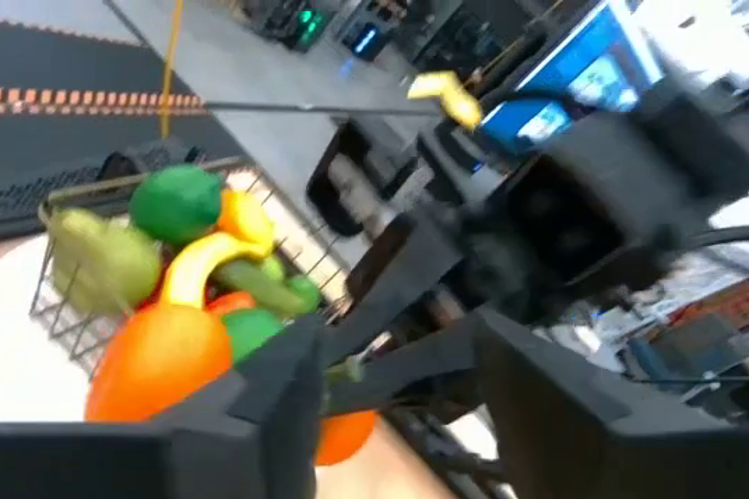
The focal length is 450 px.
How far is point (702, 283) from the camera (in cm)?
455.3
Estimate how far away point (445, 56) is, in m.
5.743
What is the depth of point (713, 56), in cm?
353.8
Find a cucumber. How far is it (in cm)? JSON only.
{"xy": [241, 274], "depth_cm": 45.1}
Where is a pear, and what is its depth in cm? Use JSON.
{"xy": [106, 259], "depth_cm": 34.4}
